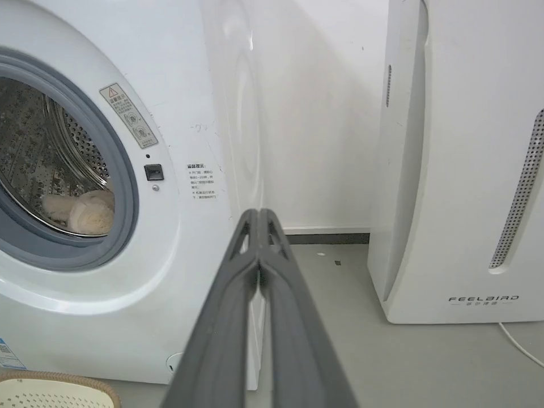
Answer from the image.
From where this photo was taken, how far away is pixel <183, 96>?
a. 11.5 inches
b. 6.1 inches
a. 11.5 inches
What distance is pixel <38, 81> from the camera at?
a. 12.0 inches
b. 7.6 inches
a. 12.0 inches
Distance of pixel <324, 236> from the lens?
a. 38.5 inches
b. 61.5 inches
a. 38.5 inches
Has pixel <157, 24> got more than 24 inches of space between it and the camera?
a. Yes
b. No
b. No
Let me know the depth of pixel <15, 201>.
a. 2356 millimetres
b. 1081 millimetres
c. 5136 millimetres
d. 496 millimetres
d. 496 millimetres
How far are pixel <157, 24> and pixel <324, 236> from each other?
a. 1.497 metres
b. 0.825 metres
b. 0.825 metres
